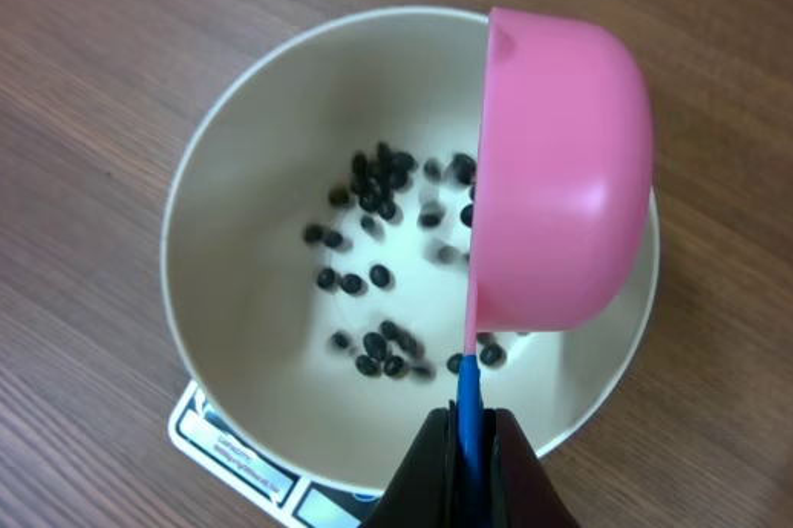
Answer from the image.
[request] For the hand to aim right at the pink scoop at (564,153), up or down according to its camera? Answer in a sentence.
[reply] Nudge it up.
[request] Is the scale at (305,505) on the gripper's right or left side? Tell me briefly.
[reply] The scale at (305,505)? left.
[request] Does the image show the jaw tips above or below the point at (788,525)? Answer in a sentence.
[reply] In the image, the jaw tips are above the point at (788,525).
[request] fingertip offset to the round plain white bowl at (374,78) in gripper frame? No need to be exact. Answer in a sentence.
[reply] Shift 0.04 m left, 0.05 m up and 0.15 m forward.
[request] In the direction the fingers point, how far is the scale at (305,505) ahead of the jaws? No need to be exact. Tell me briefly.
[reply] The scale at (305,505): 0.09 m.
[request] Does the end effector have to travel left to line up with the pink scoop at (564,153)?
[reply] no
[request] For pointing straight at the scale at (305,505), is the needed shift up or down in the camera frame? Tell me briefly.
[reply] Needs to go down.
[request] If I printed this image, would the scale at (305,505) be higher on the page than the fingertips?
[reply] No.
